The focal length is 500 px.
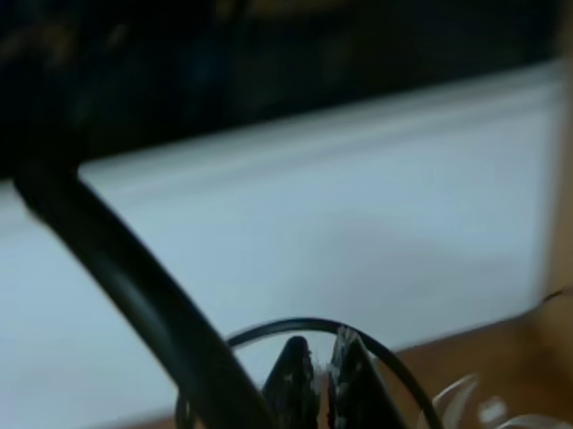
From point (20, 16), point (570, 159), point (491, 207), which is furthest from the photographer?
point (491, 207)

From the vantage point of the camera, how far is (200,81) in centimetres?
53.0

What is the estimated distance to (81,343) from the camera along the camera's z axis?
633 mm

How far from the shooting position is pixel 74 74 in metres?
0.508

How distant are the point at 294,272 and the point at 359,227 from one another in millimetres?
99

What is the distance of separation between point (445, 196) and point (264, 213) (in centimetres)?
22.3

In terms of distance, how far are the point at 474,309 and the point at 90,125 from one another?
0.576 m

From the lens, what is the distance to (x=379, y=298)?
0.685 metres

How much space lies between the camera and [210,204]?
0.555 metres

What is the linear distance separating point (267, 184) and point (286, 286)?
0.153m

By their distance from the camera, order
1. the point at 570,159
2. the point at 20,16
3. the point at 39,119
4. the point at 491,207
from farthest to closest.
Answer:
the point at 491,207 → the point at 570,159 → the point at 39,119 → the point at 20,16

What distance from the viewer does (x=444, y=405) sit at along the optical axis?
2.200 feet

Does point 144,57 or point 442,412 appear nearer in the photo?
point 144,57

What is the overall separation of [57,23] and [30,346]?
0.380 metres

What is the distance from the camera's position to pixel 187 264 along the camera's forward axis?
0.595m

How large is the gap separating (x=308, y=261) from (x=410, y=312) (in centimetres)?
19.2

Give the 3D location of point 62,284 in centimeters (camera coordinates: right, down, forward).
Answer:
(-25.2, 7.9, 58.0)

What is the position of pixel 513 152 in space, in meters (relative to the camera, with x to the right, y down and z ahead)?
(0.273, -0.075, 0.587)

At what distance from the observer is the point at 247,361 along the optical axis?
0.702 meters

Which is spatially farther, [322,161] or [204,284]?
[204,284]

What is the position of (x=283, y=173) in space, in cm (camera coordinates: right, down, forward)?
(-0.3, -4.5, 55.0)

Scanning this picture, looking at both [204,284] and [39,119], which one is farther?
[204,284]

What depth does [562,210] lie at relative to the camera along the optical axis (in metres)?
0.622
